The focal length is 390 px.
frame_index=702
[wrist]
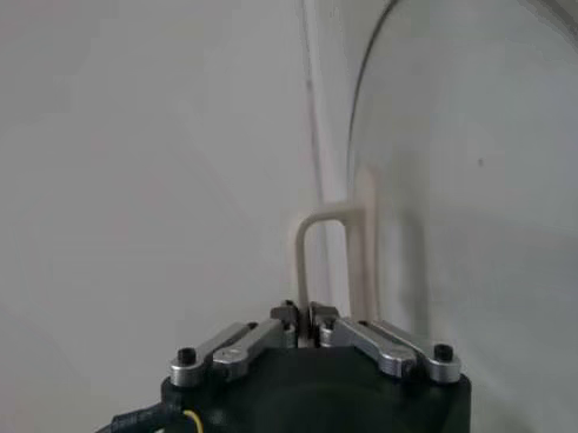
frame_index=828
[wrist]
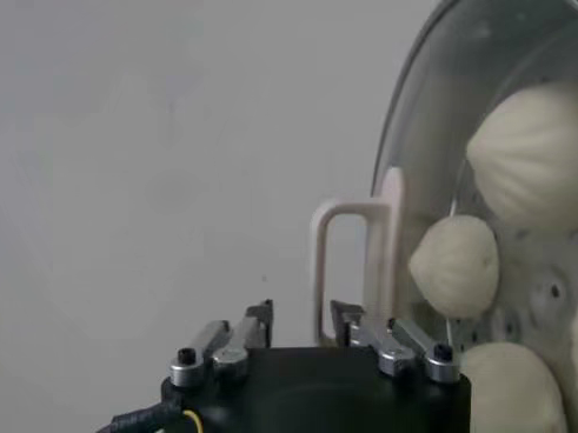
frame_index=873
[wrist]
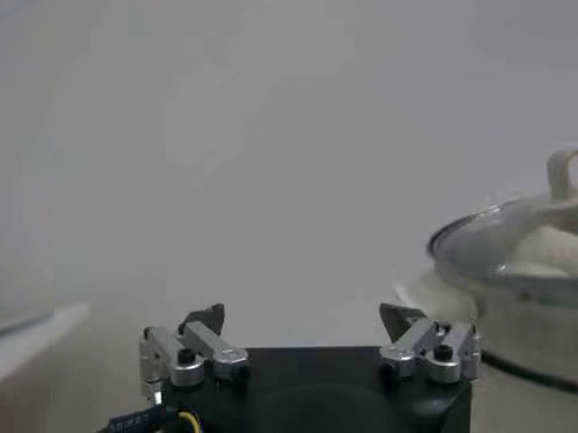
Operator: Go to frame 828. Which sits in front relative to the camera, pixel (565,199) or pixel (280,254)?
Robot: Pixel (565,199)
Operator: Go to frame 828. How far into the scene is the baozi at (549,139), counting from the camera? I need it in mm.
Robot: About 175 mm
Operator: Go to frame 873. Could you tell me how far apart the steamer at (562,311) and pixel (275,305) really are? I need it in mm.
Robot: About 461 mm
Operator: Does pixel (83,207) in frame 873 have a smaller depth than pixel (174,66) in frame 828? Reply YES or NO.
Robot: NO
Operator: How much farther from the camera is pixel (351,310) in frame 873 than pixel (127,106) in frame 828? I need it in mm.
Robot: 129 mm
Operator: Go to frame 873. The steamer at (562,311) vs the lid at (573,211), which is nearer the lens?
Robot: The steamer
